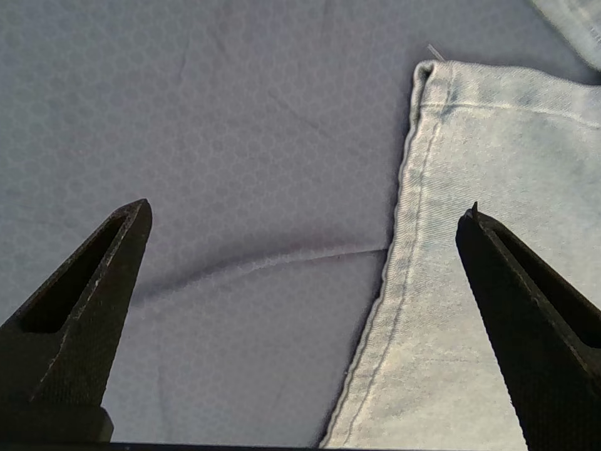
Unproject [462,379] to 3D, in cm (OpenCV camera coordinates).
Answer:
(11.3, 10.7, 29.0)

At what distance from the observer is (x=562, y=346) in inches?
3.00

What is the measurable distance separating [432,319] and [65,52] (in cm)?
25.0

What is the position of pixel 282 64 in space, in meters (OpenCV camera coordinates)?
(-0.009, -0.080, 0.204)

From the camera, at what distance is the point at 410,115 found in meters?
0.23

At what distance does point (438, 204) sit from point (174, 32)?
0.17 metres

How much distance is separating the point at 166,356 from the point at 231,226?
82 millimetres

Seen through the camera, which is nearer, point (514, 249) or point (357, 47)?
point (514, 249)

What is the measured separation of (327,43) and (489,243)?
14.9cm

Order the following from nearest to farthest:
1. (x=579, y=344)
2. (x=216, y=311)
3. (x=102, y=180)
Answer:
(x=579, y=344) < (x=102, y=180) < (x=216, y=311)

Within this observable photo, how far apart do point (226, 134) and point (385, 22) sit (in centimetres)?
10.2

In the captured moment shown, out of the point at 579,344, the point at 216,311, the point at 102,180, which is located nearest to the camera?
the point at 579,344

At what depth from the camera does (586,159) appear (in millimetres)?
267

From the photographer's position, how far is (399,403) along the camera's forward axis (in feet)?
0.91

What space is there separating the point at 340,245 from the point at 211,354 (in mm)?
96

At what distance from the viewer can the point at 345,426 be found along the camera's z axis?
27.0 centimetres

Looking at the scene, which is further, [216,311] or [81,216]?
[216,311]

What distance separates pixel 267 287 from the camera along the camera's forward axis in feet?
0.75

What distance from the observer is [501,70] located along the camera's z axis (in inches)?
9.38

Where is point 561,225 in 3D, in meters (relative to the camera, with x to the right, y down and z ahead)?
(0.170, 0.000, 0.277)

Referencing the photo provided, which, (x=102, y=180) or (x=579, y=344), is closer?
(x=579, y=344)

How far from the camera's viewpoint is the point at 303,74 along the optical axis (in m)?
0.21

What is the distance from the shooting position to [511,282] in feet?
0.30
